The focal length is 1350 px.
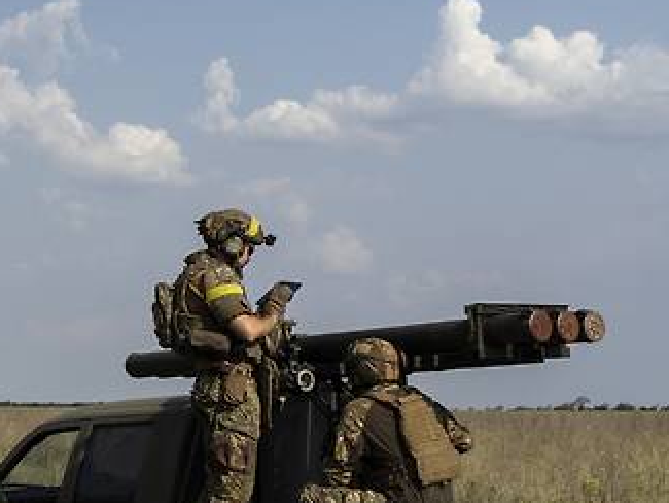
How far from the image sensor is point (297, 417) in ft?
22.3

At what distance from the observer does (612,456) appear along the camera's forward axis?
20467mm

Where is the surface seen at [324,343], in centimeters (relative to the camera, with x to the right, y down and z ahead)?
(-5, 46, 684)

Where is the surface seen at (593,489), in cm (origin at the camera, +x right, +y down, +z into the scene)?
(306, 281, 1607)

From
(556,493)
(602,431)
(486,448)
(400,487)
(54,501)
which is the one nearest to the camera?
(400,487)

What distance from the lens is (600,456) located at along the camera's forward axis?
814 inches

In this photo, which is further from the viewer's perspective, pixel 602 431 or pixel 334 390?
pixel 602 431

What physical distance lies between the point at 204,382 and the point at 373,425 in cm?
91

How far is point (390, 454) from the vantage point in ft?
20.5

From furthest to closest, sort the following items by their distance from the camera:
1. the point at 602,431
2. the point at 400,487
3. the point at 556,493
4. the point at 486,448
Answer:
the point at 602,431 > the point at 486,448 > the point at 556,493 > the point at 400,487

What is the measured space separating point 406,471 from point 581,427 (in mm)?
23139

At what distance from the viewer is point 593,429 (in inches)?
1113

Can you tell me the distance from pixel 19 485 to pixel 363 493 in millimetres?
2675

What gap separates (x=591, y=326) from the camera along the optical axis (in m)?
6.42

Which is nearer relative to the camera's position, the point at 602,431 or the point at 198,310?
the point at 198,310

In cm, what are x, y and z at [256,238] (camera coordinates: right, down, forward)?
(-41, -7, 705)

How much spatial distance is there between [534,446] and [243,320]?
659 inches

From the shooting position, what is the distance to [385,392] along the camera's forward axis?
6328 millimetres

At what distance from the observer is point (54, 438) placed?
24.3ft

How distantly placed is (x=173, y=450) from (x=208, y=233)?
113cm

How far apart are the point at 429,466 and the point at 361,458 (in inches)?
12.4

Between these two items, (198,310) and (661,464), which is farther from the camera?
(661,464)

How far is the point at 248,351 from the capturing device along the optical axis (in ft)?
21.8
